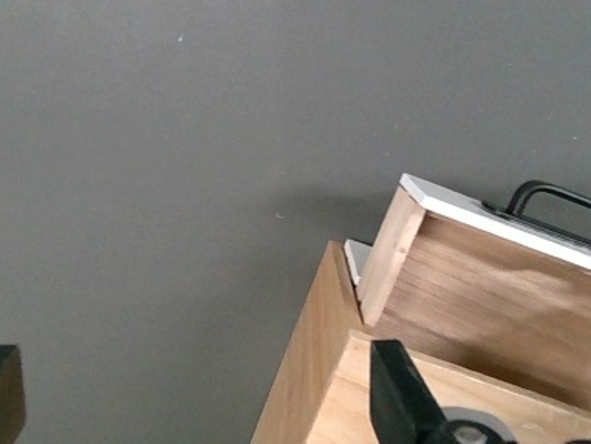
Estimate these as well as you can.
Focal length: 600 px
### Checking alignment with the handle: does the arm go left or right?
right

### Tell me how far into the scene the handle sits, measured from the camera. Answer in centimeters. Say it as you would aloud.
forty-four centimetres

